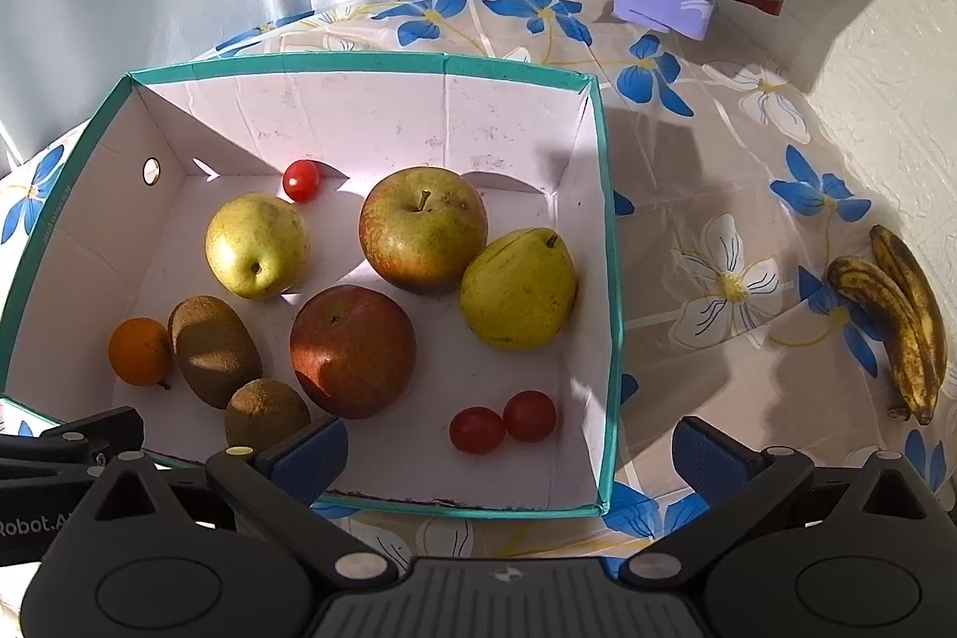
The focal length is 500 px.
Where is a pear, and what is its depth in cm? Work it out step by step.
Location: (518, 290)
Edge pixels: (463, 314), (574, 269)
Apparent size = √((574 − 463)² + (314 − 269)²) = 120 px
Physical size ≈ 5.9 cm
Depth = focal length × physical size ÷ apparent size = 500 × 5.9 ÷ 120 = 24.6 cm
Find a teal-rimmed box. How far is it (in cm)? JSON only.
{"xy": [232, 112], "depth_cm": 26.0}
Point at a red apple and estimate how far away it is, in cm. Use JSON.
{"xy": [351, 338], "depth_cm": 22.4}
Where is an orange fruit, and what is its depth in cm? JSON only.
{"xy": [139, 351], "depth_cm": 22.8}
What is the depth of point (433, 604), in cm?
4.9
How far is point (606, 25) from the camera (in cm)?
42.9
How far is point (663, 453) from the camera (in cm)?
26.8
